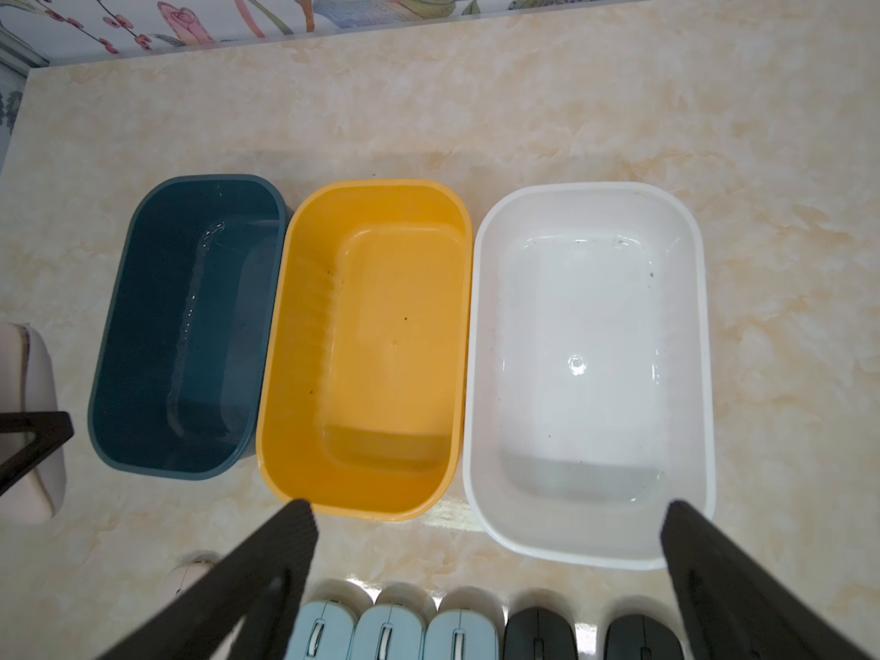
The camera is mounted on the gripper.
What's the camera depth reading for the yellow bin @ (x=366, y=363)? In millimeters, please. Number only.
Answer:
348
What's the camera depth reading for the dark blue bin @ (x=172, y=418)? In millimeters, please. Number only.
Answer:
365
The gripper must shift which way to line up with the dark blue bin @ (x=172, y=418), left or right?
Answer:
left
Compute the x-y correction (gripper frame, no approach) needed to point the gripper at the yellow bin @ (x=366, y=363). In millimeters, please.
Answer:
left 117, down 103
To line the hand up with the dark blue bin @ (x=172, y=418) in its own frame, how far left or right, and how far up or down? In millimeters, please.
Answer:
left 315, down 158
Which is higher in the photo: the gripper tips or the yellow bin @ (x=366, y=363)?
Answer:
the yellow bin @ (x=366, y=363)
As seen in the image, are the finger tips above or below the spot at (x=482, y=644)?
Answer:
above
